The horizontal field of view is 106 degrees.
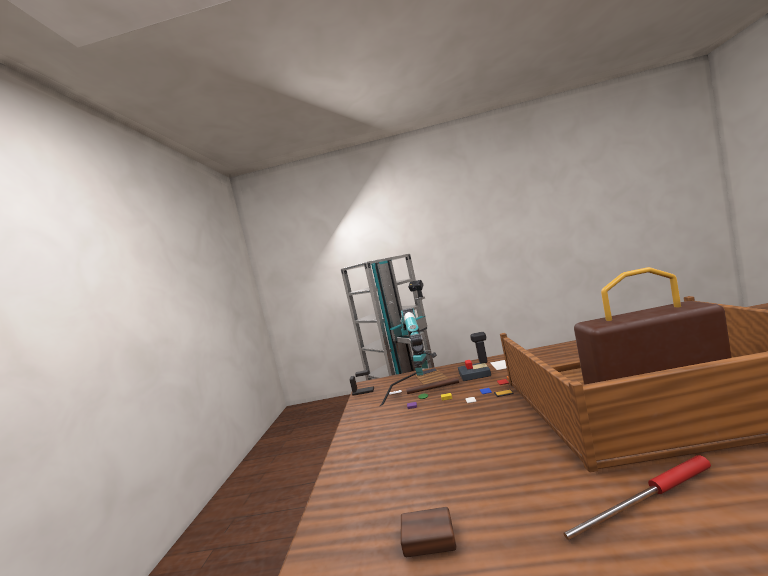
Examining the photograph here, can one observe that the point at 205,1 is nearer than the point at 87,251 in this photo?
Yes

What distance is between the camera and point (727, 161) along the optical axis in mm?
3449

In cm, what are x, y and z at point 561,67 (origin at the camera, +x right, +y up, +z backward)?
(182.9, 227.2, -300.7)

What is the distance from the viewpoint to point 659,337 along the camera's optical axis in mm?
1171

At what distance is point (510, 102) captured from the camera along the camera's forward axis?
352.1cm

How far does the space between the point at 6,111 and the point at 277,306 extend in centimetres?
272.9

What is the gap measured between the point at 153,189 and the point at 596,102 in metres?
4.897

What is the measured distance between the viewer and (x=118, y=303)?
2044mm

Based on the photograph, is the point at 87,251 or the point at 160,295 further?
the point at 160,295

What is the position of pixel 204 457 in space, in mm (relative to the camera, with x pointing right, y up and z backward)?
(-1533, -1448, -2493)

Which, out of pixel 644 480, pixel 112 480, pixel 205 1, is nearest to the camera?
pixel 644 480

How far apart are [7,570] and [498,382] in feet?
8.114

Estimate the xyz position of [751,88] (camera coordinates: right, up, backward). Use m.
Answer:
(3.898, 2.116, -3.095)

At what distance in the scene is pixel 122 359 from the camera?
1.989m

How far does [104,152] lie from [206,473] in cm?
267.1

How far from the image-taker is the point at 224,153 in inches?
126.97

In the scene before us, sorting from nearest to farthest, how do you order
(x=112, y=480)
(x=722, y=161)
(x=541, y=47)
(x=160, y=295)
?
(x=112, y=480), (x=160, y=295), (x=541, y=47), (x=722, y=161)

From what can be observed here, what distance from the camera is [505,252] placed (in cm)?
373.4

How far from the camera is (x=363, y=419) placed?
1.631 metres

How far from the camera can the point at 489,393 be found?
5.277 feet

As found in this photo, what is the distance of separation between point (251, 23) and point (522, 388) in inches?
102.56

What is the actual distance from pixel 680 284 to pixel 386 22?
439.8 centimetres

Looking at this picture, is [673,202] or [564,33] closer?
[564,33]
